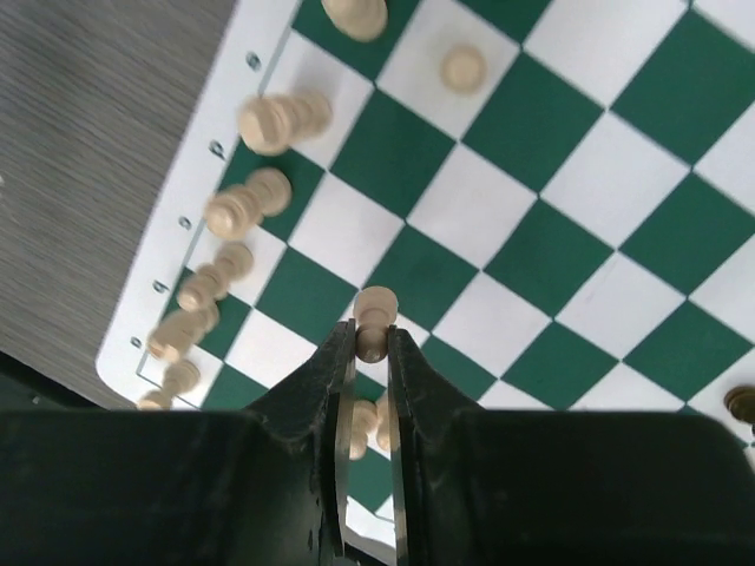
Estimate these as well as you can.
<question>Relative to the tiny cream chess pawn at (237, 209), tell me if the green-and-white checked board at (555, 221) is right or left in the image.</question>
<answer>Right.</answer>
<question>Estimate the width of the tiny cream chess pawn at (237, 209): is it below 1 inch? Return a boolean.</question>
<answer>True</answer>
